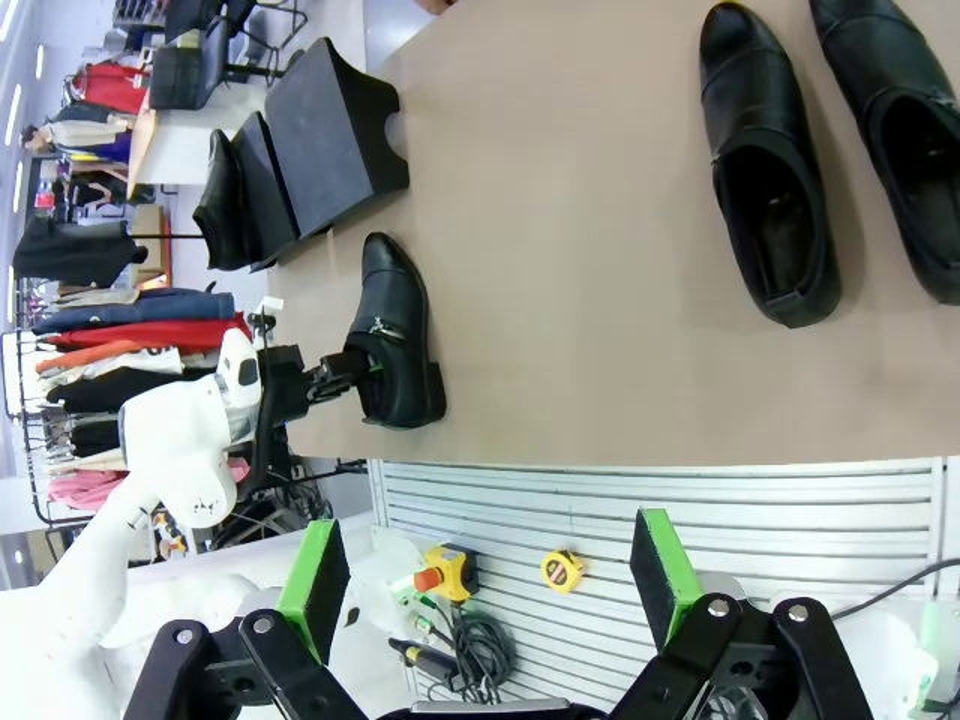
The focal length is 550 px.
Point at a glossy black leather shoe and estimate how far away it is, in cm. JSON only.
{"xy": [401, 396], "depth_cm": 65.2}
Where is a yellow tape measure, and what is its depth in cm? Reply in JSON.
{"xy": [561, 569], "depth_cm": 73.5}
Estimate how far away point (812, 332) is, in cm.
37.1
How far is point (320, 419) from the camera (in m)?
0.954
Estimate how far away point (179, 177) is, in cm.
327.1
